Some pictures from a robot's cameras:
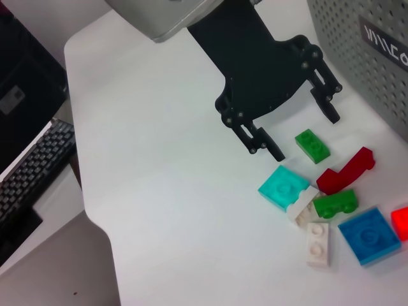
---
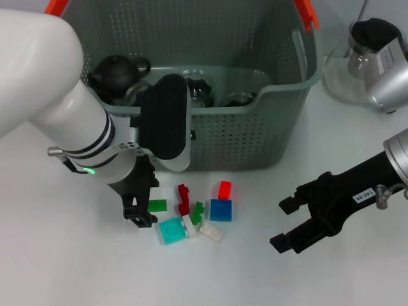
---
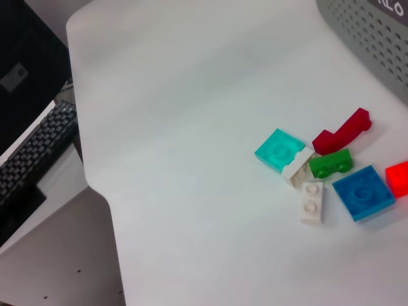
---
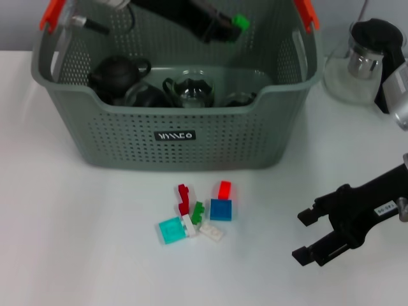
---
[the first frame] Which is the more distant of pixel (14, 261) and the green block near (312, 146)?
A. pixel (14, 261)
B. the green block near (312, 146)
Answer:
A
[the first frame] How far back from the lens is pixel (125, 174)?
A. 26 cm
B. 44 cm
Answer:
B
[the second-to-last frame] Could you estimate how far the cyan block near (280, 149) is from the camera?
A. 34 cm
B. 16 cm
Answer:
A
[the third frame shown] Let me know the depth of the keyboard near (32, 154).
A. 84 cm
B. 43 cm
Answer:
A
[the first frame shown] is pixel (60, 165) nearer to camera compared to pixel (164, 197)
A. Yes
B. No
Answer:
B
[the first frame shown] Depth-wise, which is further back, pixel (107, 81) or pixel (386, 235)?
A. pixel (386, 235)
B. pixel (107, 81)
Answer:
B
